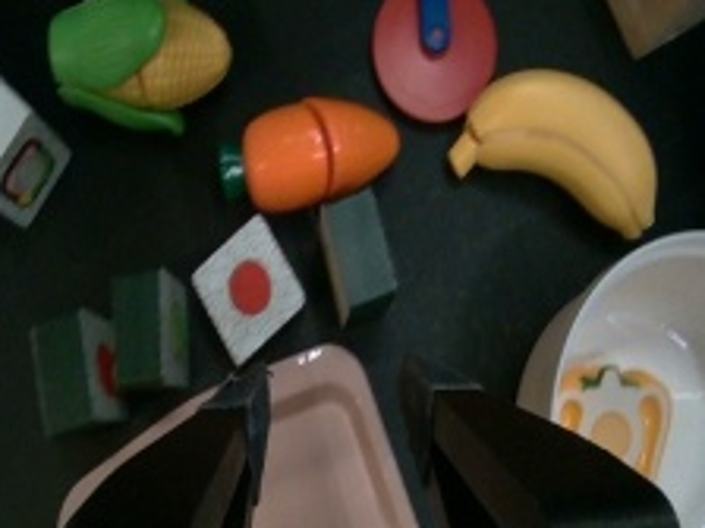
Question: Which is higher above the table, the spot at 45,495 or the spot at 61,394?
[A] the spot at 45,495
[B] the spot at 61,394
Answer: B

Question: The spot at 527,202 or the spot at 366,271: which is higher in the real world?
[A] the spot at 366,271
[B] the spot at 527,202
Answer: A

